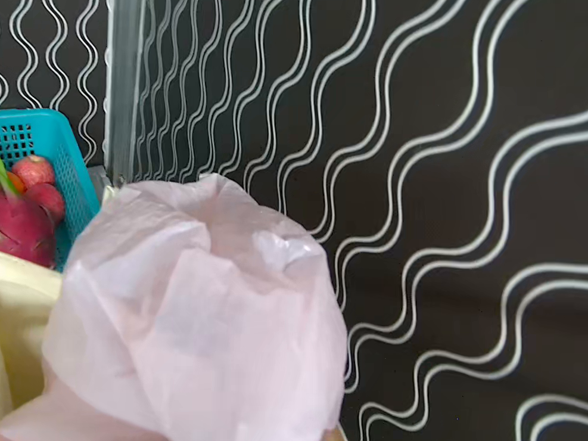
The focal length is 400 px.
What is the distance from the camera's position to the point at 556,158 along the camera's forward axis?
18.4 centimetres

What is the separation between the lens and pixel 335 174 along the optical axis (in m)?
0.287

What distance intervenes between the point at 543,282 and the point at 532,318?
1.8 cm

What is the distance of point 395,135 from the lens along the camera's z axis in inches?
9.51

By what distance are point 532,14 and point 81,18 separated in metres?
0.532

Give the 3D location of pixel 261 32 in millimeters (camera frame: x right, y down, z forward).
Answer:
(-29, -144, 320)

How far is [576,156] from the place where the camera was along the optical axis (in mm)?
179

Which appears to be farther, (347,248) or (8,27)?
(8,27)

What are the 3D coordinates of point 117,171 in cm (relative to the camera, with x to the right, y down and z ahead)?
(-31.8, -8.2, 67.1)

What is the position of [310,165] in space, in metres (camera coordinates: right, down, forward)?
(0.010, -0.039, 0.306)

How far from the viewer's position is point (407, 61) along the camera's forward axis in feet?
0.738

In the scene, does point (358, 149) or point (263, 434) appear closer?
point (263, 434)

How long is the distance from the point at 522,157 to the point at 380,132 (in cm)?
7.8

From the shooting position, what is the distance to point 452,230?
0.228m

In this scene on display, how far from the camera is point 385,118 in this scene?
24.5 cm

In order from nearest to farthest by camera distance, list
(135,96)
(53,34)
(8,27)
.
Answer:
(8,27), (53,34), (135,96)

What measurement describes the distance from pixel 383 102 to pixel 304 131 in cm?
7.6

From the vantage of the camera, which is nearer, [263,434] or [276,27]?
[263,434]

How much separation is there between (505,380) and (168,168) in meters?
0.451

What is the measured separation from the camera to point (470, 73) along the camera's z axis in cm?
20.2

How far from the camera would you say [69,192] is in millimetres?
514

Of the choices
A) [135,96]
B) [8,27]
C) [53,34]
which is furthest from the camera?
[135,96]
